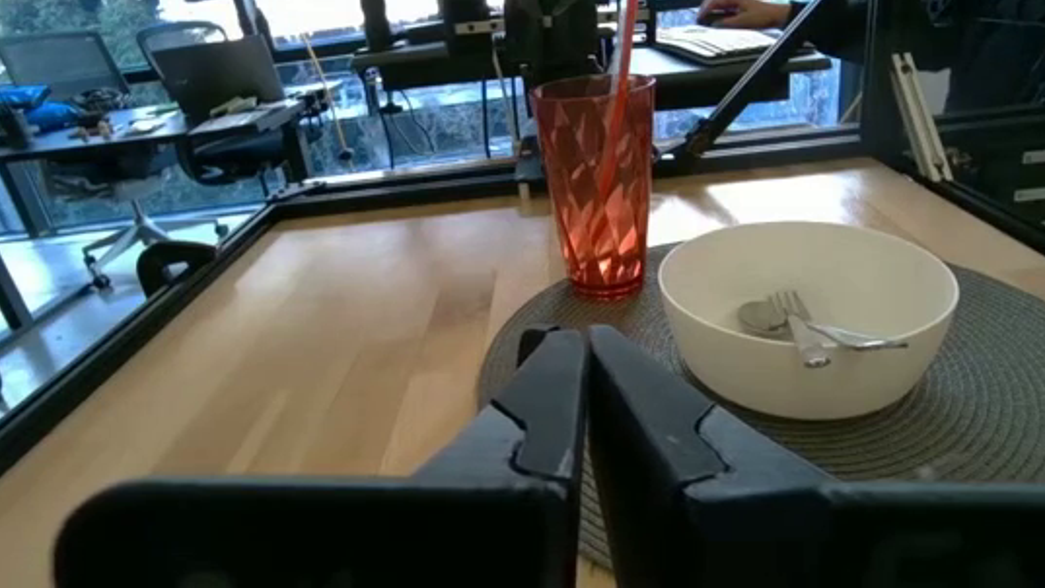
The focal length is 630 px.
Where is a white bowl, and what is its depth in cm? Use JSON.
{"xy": [878, 289], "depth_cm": 37.6}
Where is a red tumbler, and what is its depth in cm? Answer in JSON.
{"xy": [602, 195], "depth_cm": 44.6}
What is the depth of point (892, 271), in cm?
37.0
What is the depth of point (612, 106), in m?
0.42
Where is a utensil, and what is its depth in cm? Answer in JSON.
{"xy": [818, 361], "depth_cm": 28.1}
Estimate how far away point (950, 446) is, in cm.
29.8
